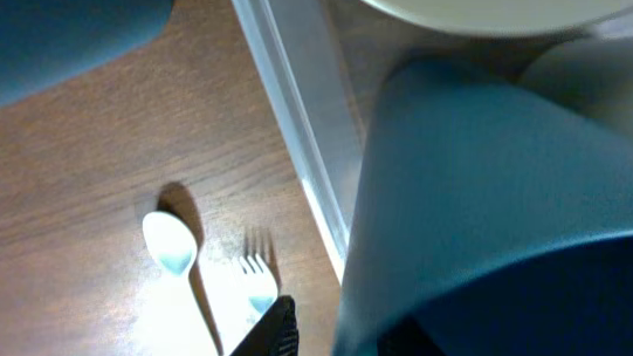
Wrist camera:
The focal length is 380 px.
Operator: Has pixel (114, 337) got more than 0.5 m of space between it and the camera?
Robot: No.
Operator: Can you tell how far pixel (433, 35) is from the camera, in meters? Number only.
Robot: 0.193
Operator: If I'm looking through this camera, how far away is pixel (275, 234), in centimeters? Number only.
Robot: 25.9
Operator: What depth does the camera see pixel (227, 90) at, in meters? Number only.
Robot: 0.218
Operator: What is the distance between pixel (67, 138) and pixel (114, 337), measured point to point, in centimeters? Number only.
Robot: 17.6
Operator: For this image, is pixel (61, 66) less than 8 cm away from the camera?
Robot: No.
